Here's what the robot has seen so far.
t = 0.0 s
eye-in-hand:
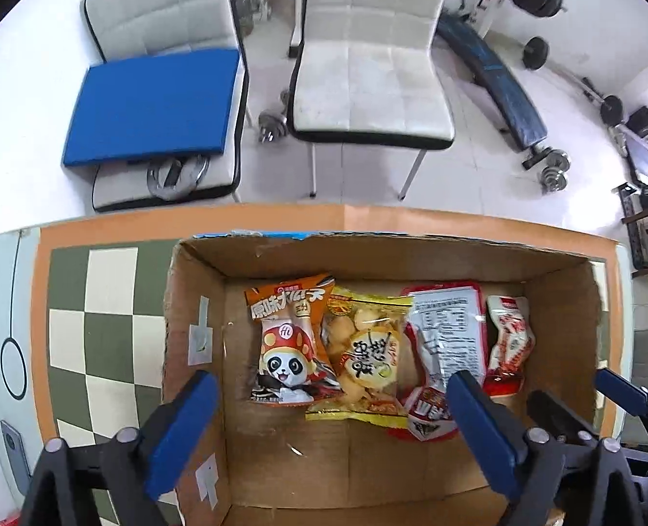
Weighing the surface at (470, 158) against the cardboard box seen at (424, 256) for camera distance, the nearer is the cardboard box seen at (424, 256).
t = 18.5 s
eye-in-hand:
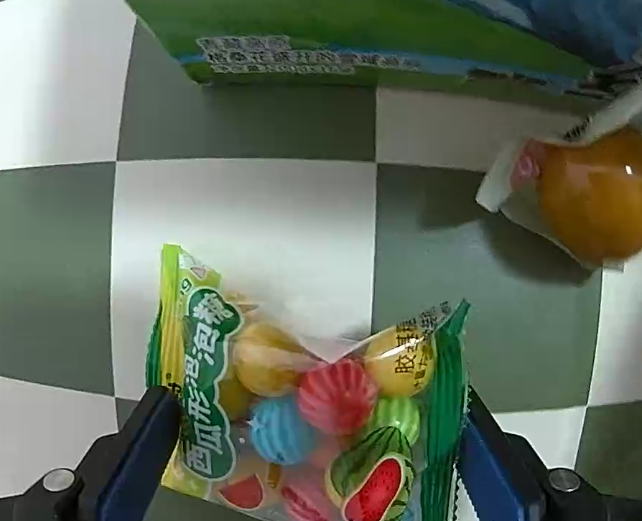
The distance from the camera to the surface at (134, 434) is 9 cm.
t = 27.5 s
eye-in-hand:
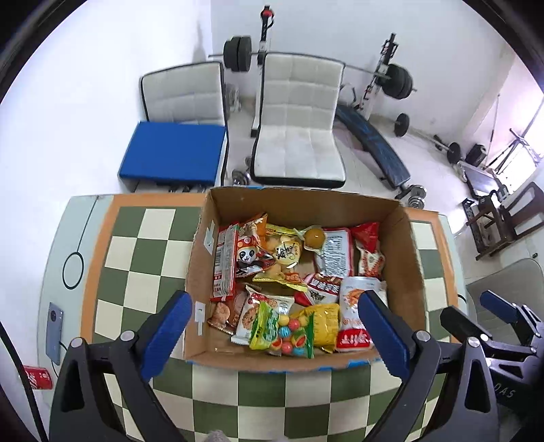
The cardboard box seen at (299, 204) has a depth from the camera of 35 cm.
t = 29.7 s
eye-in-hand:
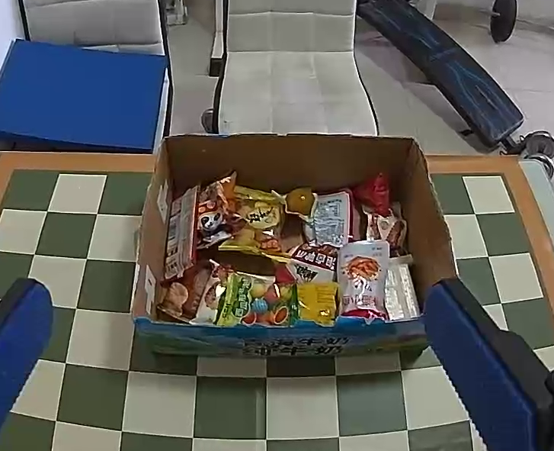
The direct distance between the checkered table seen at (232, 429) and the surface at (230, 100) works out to 91 cm.
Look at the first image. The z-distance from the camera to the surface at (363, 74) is 69 cm.
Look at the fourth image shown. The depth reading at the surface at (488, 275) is 61 cm.
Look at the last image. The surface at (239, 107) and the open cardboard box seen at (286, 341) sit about 84 cm from each other.
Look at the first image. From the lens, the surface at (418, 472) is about 23 cm away.
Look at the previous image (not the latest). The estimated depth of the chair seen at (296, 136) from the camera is 98 cm.
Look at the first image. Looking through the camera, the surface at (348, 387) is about 21 cm away.
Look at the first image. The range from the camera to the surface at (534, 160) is 110 cm.
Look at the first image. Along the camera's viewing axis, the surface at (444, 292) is 26 cm out.
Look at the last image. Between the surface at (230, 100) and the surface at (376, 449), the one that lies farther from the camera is the surface at (230, 100).
